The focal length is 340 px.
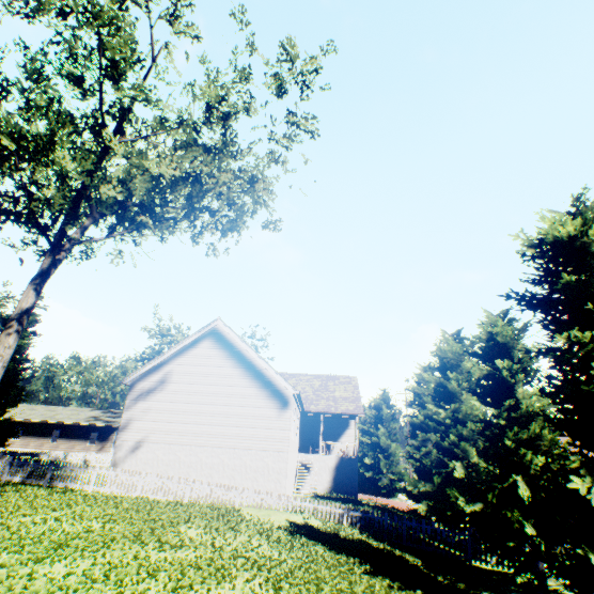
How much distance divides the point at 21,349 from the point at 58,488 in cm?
1378

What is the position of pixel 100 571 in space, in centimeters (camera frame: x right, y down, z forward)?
(-422, 592, 712)

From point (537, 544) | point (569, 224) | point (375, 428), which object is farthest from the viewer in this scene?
point (375, 428)

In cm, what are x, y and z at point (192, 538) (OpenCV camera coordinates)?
(-314, 732, 1001)

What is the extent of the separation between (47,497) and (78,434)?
33.2 meters

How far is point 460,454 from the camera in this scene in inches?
692

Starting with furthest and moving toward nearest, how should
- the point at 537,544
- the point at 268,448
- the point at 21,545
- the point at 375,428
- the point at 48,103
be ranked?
the point at 375,428, the point at 268,448, the point at 537,544, the point at 48,103, the point at 21,545

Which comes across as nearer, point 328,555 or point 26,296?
point 328,555

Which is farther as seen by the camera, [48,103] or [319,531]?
[319,531]

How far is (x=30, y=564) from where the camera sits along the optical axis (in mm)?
6963

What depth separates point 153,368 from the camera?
21627mm

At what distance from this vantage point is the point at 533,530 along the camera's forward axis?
443 inches

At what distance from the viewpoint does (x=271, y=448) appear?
63.1 feet

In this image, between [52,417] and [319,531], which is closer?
[319,531]

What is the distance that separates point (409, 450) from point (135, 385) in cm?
1867

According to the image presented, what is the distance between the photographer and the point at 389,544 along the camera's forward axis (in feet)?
46.6

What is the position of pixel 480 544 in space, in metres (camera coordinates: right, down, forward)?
(6.68, 9.05, 12.11)

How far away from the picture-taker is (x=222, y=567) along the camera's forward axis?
819 centimetres

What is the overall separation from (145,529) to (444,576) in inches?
423

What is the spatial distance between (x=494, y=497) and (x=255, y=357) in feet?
44.8

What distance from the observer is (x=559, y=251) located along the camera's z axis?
10.5 m

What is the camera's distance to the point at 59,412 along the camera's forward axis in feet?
149

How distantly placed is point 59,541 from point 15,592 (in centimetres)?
312
